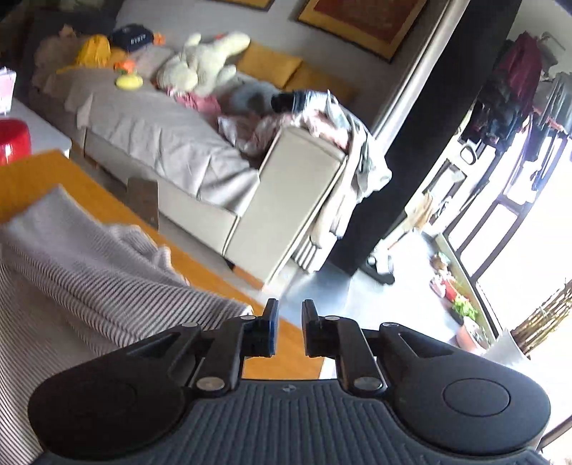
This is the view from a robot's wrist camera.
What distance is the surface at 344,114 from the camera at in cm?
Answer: 84 centimeters
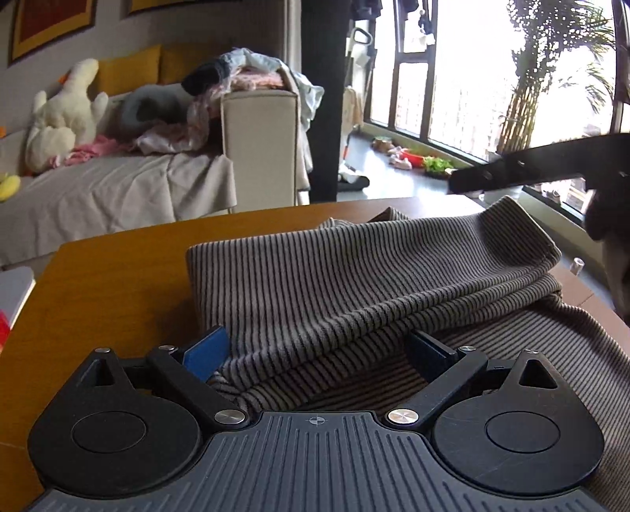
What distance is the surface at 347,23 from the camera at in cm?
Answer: 113 centimeters
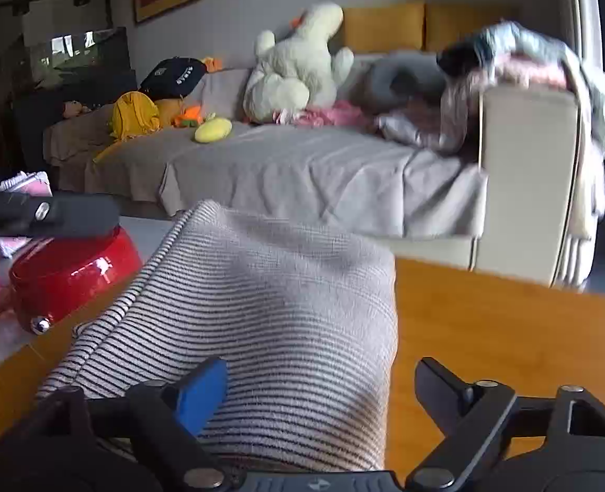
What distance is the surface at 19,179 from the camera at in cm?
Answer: 83 centimeters
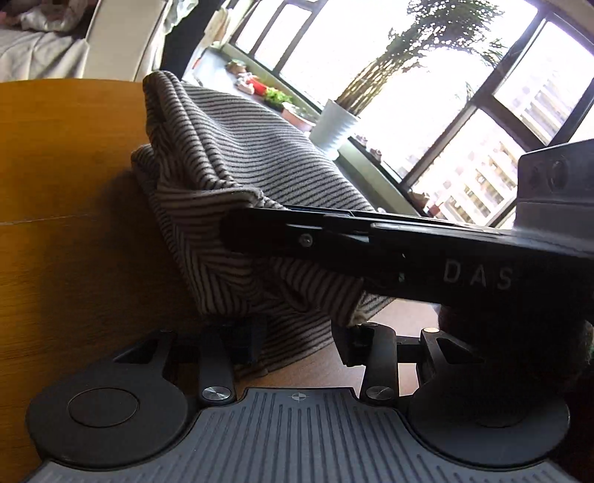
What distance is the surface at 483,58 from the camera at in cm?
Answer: 126 centimeters
